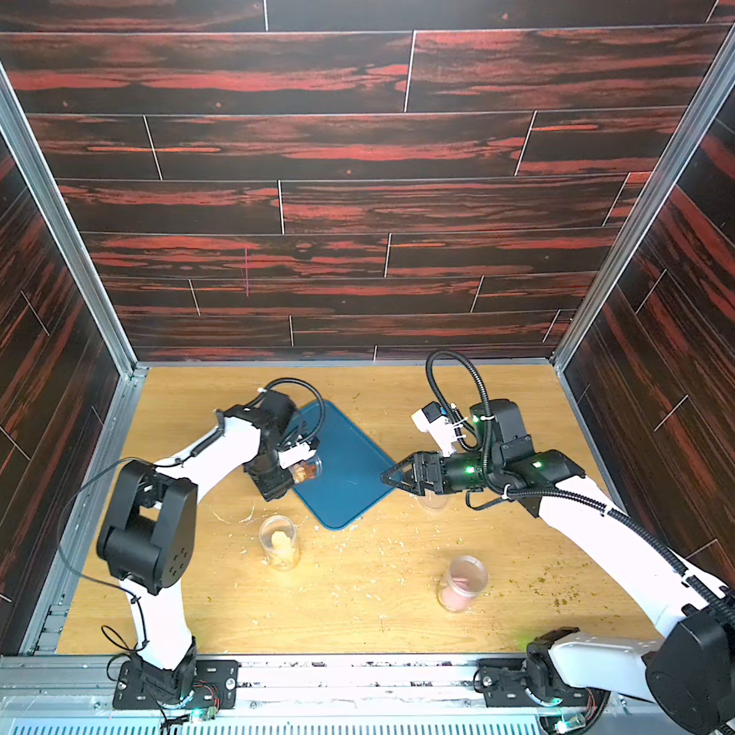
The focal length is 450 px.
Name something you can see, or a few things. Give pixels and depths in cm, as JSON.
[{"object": "aluminium front rail", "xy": [283, 694], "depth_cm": 75.1}, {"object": "clear jar with yellow cookies", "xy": [279, 535], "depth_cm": 86.2}]
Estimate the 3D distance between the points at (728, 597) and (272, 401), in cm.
61.9
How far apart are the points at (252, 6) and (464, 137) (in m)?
0.399
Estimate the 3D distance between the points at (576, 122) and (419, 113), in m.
0.281
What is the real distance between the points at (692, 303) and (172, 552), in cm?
95.0
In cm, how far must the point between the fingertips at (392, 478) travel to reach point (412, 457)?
9.9
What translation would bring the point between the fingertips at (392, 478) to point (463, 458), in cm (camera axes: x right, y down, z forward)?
9.5, -4.3, -8.3
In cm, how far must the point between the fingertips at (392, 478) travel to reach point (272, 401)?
24.5
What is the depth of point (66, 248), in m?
0.957
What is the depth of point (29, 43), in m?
0.714
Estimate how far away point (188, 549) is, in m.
0.529
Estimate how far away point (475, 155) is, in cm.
82.9
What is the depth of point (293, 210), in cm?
90.7
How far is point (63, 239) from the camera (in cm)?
94.1
